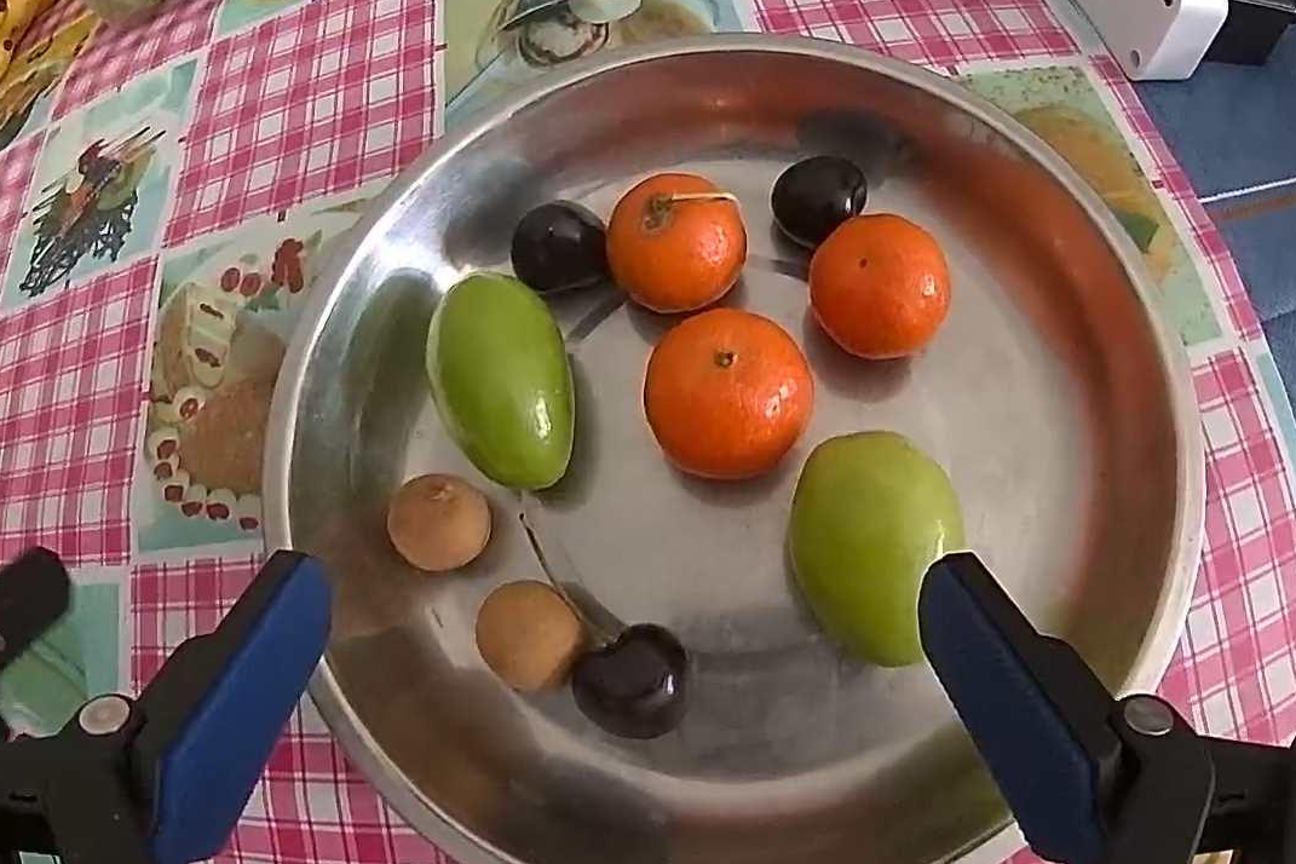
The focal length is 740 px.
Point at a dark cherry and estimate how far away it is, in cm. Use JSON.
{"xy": [633, 686], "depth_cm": 14.9}
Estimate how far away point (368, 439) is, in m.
0.192
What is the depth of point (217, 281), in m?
0.239
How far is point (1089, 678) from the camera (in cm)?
7.0
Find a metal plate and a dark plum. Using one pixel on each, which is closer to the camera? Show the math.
Metal plate: at (821, 795), depth ≈ 14.6 cm
Dark plum: at (559, 238), depth ≈ 19.4 cm
Depths: 14.6 < 19.4
Closer to the camera: metal plate
